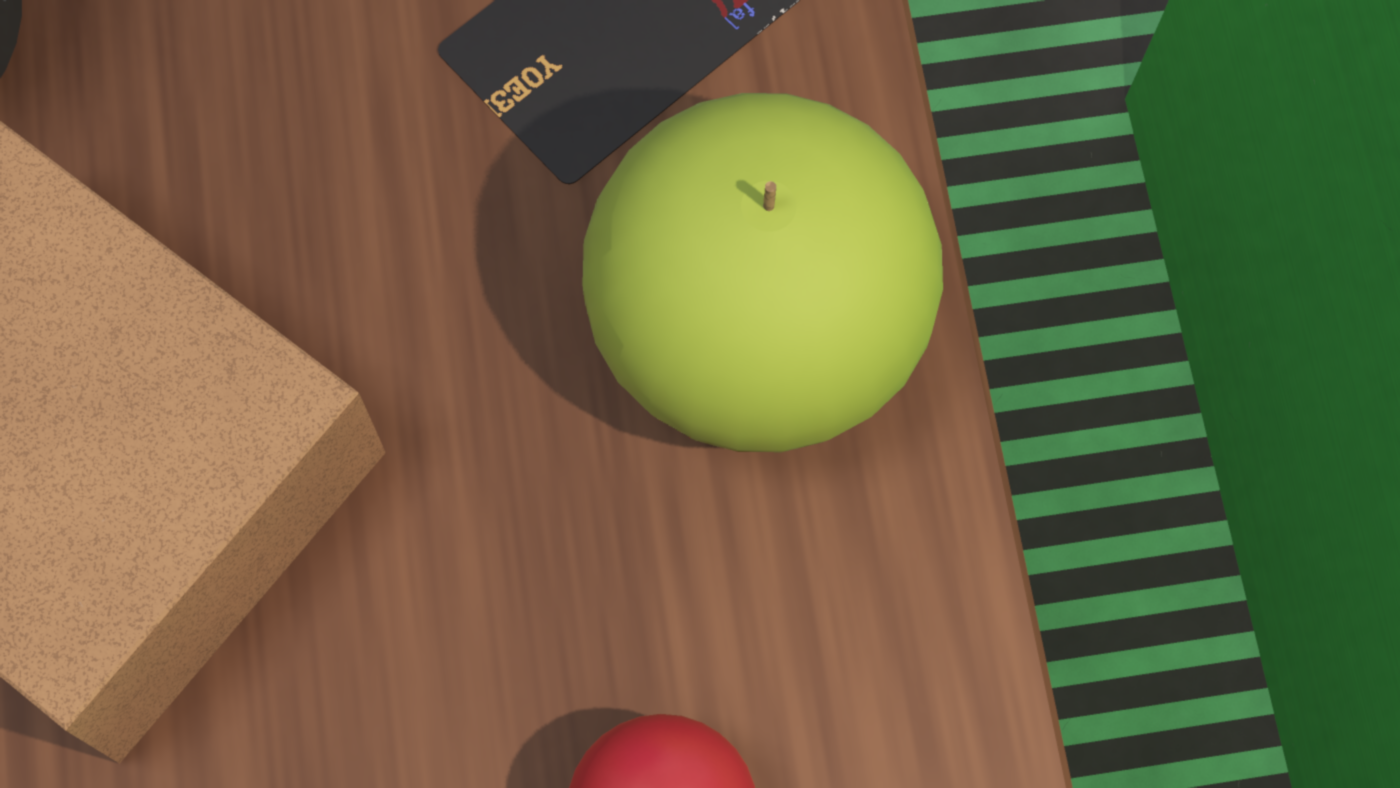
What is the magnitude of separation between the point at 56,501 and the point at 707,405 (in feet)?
0.478

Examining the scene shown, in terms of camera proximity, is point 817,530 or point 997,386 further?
point 997,386

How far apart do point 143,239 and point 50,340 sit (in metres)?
0.031

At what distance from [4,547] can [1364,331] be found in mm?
742

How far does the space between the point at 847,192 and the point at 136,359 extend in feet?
0.541

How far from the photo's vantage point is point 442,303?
530 millimetres

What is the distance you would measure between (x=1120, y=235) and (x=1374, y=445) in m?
0.348

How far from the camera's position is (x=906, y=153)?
0.545 meters

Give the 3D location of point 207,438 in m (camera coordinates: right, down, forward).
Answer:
(-0.110, 0.010, 0.469)

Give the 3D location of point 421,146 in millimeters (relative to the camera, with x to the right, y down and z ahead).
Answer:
(-72, -64, 544)

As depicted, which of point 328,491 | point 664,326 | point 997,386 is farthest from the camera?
point 997,386

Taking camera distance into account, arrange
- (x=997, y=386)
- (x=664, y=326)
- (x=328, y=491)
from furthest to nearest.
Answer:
(x=997, y=386) > (x=328, y=491) > (x=664, y=326)

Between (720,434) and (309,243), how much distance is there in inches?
5.08

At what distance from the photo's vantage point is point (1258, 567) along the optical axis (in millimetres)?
1242

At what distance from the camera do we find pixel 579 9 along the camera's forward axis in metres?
0.557

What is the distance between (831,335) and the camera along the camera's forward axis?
0.456m

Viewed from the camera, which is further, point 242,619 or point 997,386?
point 997,386

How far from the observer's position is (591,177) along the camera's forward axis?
0.542 metres

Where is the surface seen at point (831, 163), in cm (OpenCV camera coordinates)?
(2.9, -5.1, 46.1)

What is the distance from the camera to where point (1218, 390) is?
127.0cm

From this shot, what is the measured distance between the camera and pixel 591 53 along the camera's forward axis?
55.3 centimetres

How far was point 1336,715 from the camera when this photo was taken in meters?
1.143
